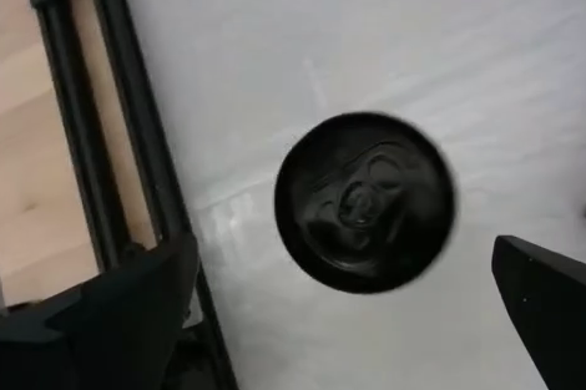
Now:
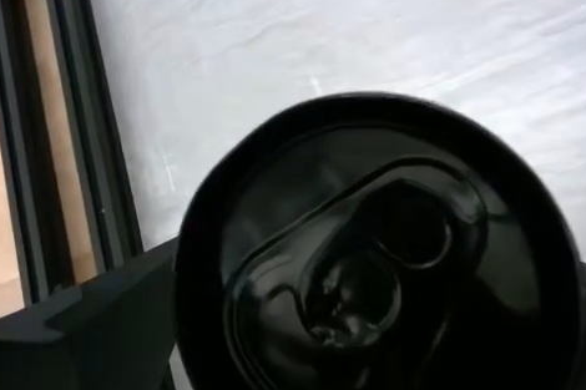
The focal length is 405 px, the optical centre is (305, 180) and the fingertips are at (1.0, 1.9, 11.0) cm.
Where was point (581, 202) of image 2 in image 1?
[520, 169]
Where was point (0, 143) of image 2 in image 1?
[66, 135]
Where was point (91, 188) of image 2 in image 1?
[146, 171]
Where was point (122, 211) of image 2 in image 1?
[171, 188]
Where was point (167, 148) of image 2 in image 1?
[202, 137]
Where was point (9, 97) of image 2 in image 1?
[71, 97]
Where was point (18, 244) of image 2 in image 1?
[87, 216]
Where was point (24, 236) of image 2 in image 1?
[92, 209]
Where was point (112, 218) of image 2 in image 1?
[165, 194]
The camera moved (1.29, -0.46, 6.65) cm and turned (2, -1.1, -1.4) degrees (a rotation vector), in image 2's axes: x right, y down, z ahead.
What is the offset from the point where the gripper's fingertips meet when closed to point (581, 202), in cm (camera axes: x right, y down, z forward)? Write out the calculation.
Match in image 1: (520, 169)
Lens distortion: small
Corrected for the turn = (520, 169) rotated by (-2, 1.1, 1.4) degrees = (530, 189)
Parallax in x = 530 − 581 = -51 px
Pixels from centre = 530 − 305 = 225 px
Depth = (focal length × move right − pixels from centre × move ahead) / parallax = (405 × 1.29 − 225 × 6.65) / (-51) = (522.45 − 1496.25) / (-51) = -973.8 / (-51) = 19.1 cm
Right of the camera ≈ 13.2 cm
Down from the camera ≈ 1.0 cm
From the fingertips = (right, down, depth) − fingertips = (13.2, 1.0, 19.1) − (1.0, 1.9, 11.0) = (12.2, -0.9, 8.1) cm
Would closing now pinch that exact spot? no
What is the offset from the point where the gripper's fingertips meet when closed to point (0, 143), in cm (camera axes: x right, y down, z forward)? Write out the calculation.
Match in image 1: (66, 135)
Lens distortion: small
Corrected for the turn = (66, 135) rotated by (-2, 1.1, 1.4) degrees = (78, 144)
Parallax in x = 78 − 0 = 78 px
Pixels from centre = 78 − 305 = -227 px
Depth = (focal length × move right − pixels from centre × move ahead) / parallax = (405 × 1.29 − (-227) × 6.65) / 78 = (522.45 − (-1509.55)) / 78 = 2032 / 78 = 26.1 cm
Right of the camera ≈ -19.9 cm
Down from the camera ≈ -2.4 cm
From the fingertips = (right, down, depth) − fingertips = (-19.9, -2.4, 26.1) − (1.0, 1.9, 11.0) = (-20.9, -4.3, 15.1) cm
Would closing now pinch that exact spot? no
